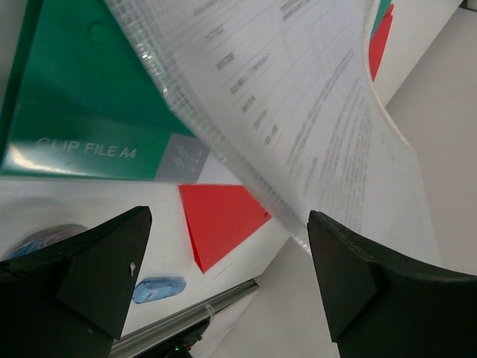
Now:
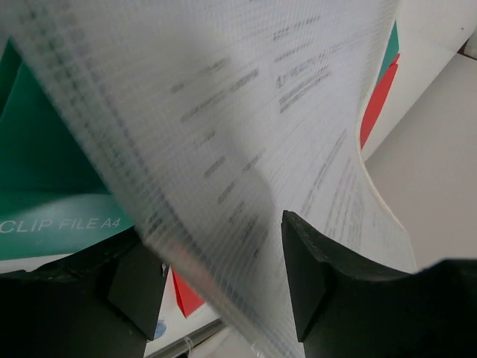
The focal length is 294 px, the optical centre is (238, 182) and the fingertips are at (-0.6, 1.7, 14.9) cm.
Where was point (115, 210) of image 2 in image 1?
[131, 140]
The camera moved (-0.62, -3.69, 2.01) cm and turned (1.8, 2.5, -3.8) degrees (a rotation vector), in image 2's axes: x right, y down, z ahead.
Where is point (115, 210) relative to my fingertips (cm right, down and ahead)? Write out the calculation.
In image 1: (131, 140)
Lens distortion: small
Without the rotation = (131, 140) rotated by (-1.8, -2.5, 3.8) degrees = (120, 141)
Shift in y = 141 − 210 = -69 px
Pixels from centre = 141 − 182 = -41 px
Depth = (focal length × move down − pixels from centre × move ahead) ÷ shift = (294 × (-3.69) − (-41) × 2.01) ÷ (-69) = (-1084.86 − (-82.41)) ÷ (-69) = -1002.45 ÷ (-69) = 14.5 cm
Right of the camera = (x − centre x) × depth ÷ focal length = (115 − 238) × 14.5 ÷ 294 = -6.1 cm
Down from the camera = (y − centre y) × depth ÷ focal length = (210 − 182) × 14.5 ÷ 294 = 1.4 cm
From the fingertips = (right, down, depth) − fingertips = (-6.1, 1.4, 14.5) − (-0.6, 1.7, 14.9) = (-5.5, -0.3, -0.4) cm
Between the fingers? no
